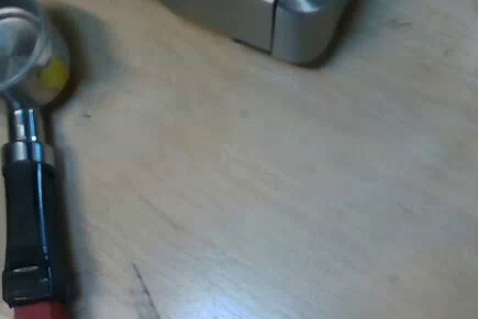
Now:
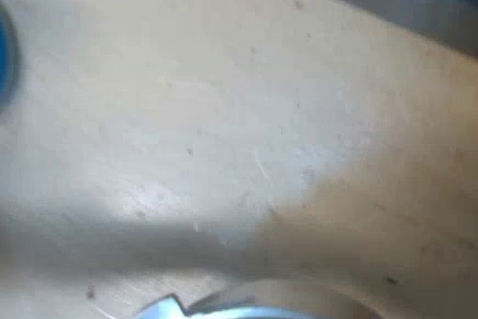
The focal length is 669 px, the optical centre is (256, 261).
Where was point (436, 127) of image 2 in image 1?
[107, 25]
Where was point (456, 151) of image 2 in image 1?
[118, 38]
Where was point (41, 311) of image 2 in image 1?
out of view
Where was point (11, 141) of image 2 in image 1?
out of view
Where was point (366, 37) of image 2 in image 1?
out of view
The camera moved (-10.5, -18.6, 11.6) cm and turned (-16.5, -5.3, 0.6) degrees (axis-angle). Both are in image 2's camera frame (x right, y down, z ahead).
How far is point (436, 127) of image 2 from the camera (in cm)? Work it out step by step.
In image 1: (107, 25)
Lens distortion: small
Without the rotation = (107, 25) rotated by (16.5, 5.3, -0.6) degrees = (149, -215)
Disparity in y = -215 - 127 = -342 px
Pixels from centre = -215 - 261 = -476 px
Depth = (focal length × move down - pixels from centre × move ahead) / disparity = (669 × (-18.6) - (-476) × 11.6) / (-342) = (-12443.4 - (-5521.6)) / (-342) = -6921.8 / (-342) = 20.2 cm
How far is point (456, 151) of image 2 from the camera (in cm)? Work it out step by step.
In image 1: (118, 38)
Lens distortion: small
Without the rotation = (118, 38) rotated by (16.5, 5.3, -0.6) degrees = (162, -199)
Disparity in y = -199 - 151 = -350 px
Pixels from centre = -199 - 261 = -460 px
Depth = (focal length × move down - pixels from centre × move ahead) / disparity = (669 × (-18.6) - (-460) × 11.6) / (-350) = (-12443.4 - (-5336)) / (-350) = -7107.4 / (-350) = 20.3 cm
